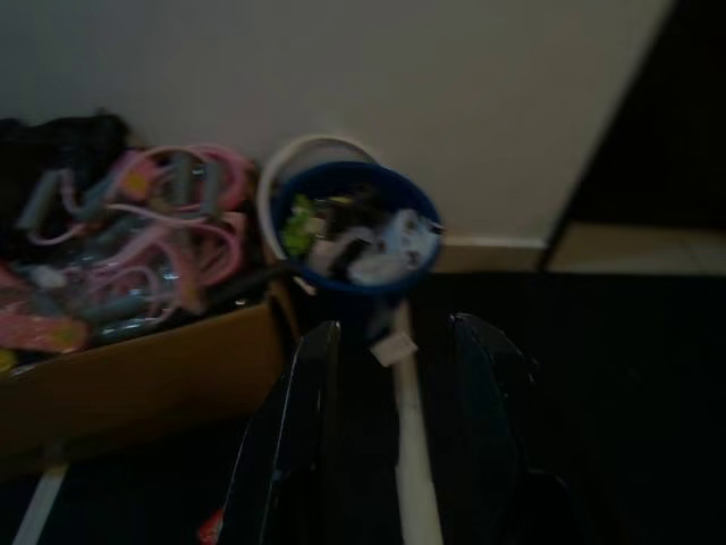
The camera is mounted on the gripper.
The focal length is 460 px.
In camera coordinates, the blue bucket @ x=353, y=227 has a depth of 806 mm.
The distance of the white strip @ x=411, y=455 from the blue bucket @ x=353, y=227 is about 412 mm.
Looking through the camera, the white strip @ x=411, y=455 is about 807 mm away.
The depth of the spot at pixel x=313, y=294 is 746 mm.
